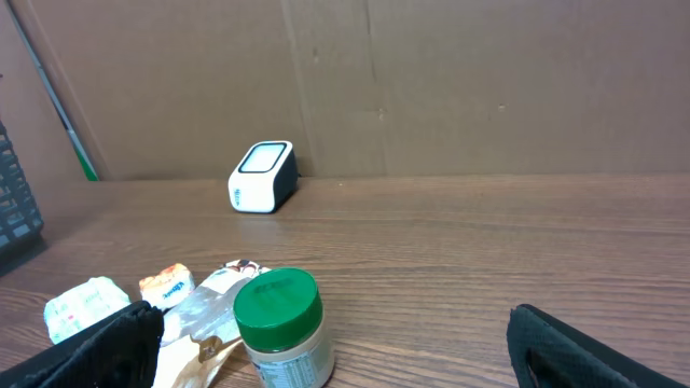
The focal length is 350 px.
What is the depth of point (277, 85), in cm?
64.8
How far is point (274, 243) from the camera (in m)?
0.498
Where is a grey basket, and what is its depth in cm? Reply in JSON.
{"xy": [19, 216], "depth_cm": 54.5}
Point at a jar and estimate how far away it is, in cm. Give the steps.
Location: (278, 307)
Opposite edges: (243, 341), (325, 321)
Size in pixels = √((325 − 243)² + (341 − 321)²) = 84 px
Real size ≈ 6.1 cm
Distance = focal length × real size / size in pixels = 350 × 6.1 / 84 = 25.4 cm
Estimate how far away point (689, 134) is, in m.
0.475
